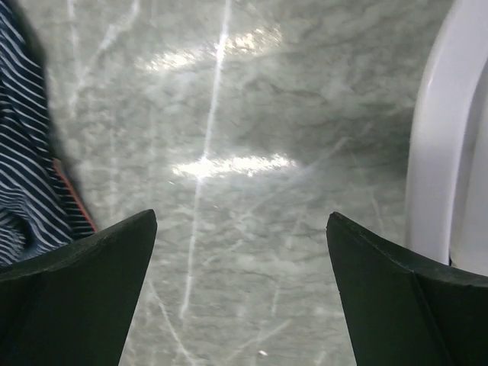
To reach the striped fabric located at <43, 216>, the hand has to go left.
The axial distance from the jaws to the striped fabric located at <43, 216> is 4.6 centimetres.
